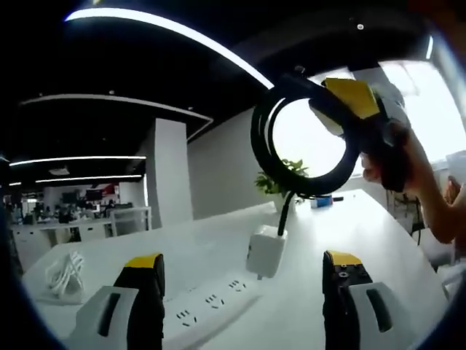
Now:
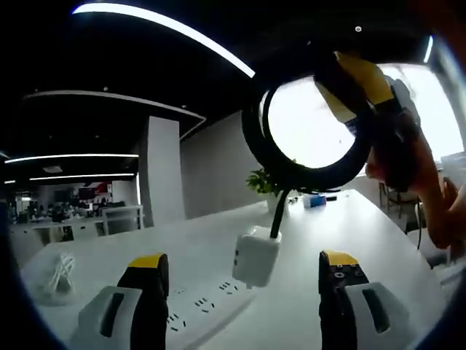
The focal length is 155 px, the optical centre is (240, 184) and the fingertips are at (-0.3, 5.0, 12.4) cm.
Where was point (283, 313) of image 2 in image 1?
[290, 309]
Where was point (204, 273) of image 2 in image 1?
[213, 272]
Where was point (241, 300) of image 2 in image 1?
[249, 297]
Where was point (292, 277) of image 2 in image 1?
[298, 275]
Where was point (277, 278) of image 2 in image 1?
[284, 276]
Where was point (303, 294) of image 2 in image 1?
[309, 292]
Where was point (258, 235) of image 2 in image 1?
[266, 234]
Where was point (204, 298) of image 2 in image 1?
[214, 295]
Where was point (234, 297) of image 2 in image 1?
[242, 294]
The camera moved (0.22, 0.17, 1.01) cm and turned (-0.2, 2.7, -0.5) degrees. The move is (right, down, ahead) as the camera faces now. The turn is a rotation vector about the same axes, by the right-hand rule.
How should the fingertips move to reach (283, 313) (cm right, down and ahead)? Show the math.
In image 1: (290, 309)
Lens distortion: too large to triangulate
Depth ≈ 13.5 cm
Right of the camera ≈ 5.3 cm
Down from the camera ≈ 15.8 cm
From the fingertips = (right, down, depth) - fingertips = (5.3, 15.8, 13.5) - (-0.3, 5.0, 12.4) = (5.6, 10.8, 1.1) cm
Is that point where the fingertips would close? no
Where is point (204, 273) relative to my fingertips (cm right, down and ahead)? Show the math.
In image 1: (213, 272)
Lens distortion: too large to triangulate
Depth ≈ 27.4 cm
Right of the camera ≈ -7.3 cm
Down from the camera ≈ 18.2 cm
From the fingertips = (right, down, depth) - fingertips = (-7.3, 18.2, 27.4) - (-0.3, 5.0, 12.4) = (-7.0, 13.2, 15.0) cm
Is that point where the fingertips would close? no
